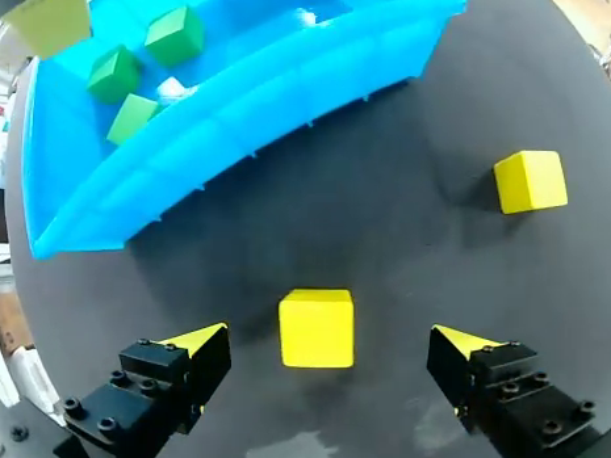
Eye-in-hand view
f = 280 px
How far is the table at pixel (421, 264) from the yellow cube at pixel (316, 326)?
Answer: 7 cm
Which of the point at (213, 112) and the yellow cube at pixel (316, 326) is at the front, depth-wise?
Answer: the point at (213, 112)
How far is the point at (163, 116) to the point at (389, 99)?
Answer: 12 cm
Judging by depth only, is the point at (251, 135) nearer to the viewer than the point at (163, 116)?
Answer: no
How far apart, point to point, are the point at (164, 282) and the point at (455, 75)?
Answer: 22 cm
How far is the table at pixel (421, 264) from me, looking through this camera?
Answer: 14 cm
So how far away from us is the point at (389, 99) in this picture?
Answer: 14 cm
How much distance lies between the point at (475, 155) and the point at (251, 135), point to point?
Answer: 12 cm
